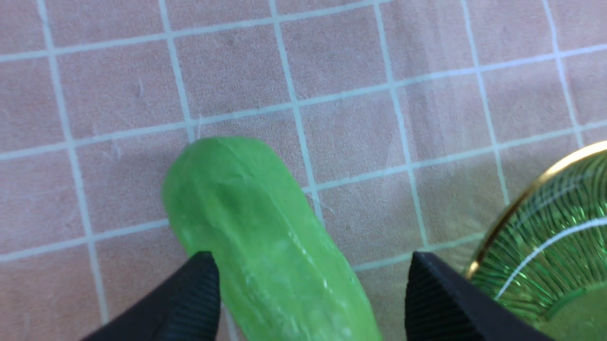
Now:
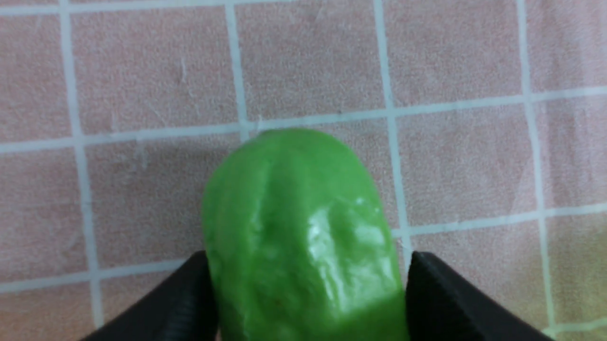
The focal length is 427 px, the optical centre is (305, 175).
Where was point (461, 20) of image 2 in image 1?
[338, 35]
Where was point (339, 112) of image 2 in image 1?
[258, 107]
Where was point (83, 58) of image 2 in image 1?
[67, 85]
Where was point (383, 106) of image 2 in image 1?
[289, 100]
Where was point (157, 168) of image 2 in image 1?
[129, 158]
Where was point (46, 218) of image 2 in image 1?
[52, 201]
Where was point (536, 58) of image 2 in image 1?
[395, 57]
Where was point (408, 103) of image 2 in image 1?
[306, 96]
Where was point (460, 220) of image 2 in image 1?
[350, 176]
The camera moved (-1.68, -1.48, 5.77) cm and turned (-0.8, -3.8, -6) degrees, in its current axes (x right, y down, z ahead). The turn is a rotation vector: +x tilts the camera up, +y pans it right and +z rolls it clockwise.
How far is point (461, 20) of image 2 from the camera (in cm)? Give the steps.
In image 1: (338, 35)
Lens distortion: small
Corrected for the turn = (338, 35) rotated by (0.8, 3.8, 6) degrees = (382, 33)
Disparity in x = 382 - 461 = -79 px
Pixels from centre = 382 - 305 = 77 px
Depth = (focal length * move right - pixels from centre * move ahead) / disparity = (427 * (-1.68) - 77 * 5.77) / (-79) = (-717.36 - 444.29) / (-79) = -1161.65 / (-79) = 14.7 cm
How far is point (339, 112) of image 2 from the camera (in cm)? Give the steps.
In image 1: (258, 107)
Lens distortion: small
Corrected for the turn = (258, 107) rotated by (0.8, 3.8, 6) degrees = (294, 98)
Disparity in x = 294 - 339 = -45 px
Pixels from centre = 294 - 305 = -11 px
Depth = (focal length * move right - pixels from centre * move ahead) / disparity = (427 * (-1.68) - (-11) * 5.77) / (-45) = (-717.36 - (-63.47)) / (-45) = -653.89 / (-45) = 14.5 cm
